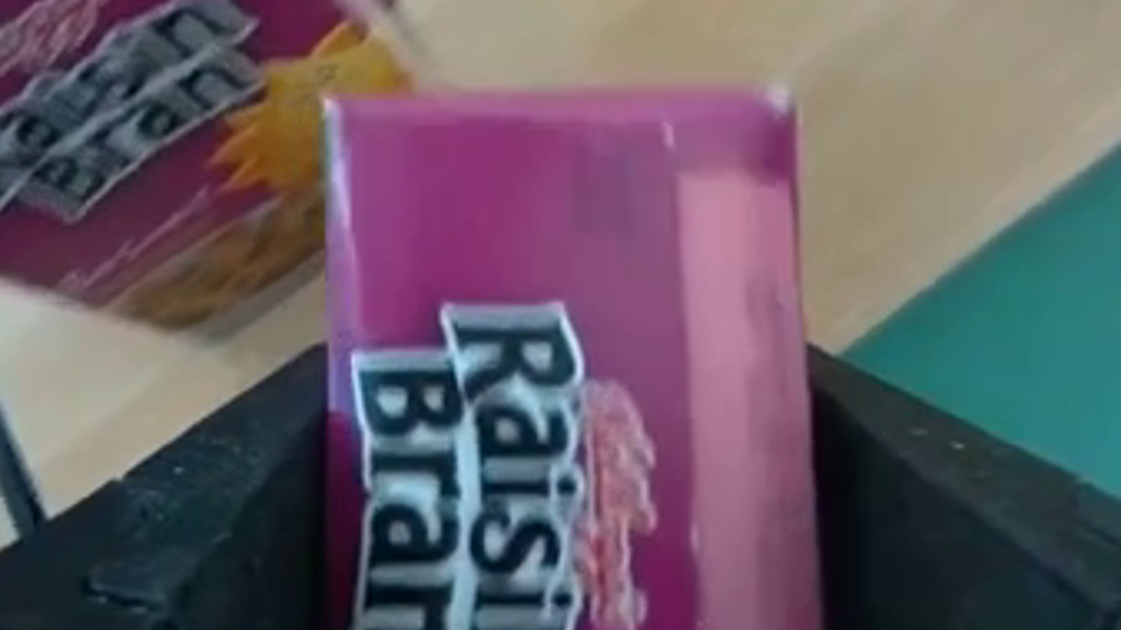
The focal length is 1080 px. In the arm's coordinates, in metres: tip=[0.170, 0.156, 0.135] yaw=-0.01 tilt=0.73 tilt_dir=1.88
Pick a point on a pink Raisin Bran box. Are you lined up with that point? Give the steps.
Pink Raisin Bran box: pixel (565, 429)
Going straight down, the gripper lands at: (566, 390)
Error right in the image ≈ 0.005 m
Error up in the image ≈ -0.007 m
Image right, in the arm's axes = (cos(yaw), sin(yaw)) = (cos(-0.01), sin(-0.01)) = (1.000, -0.010)
Image up, in the arm's axes = (-sin(yaw), cos(yaw)) = (0.010, 1.000)
Move = error right × image right + error up × image up = 0.005 × (1.000, -0.010) + (-0.007) × (0.010, 1.000) = (0.005, -0.007) m
New position = tip + move = (0.170, 0.156) + (0.005, -0.007) = (0.175, 0.149) m
Distance to move = √(0.005² + (-0.007)²) = 0.009 m
Lined up (within 0.02 m)? 0.009 < 0.02, so yes
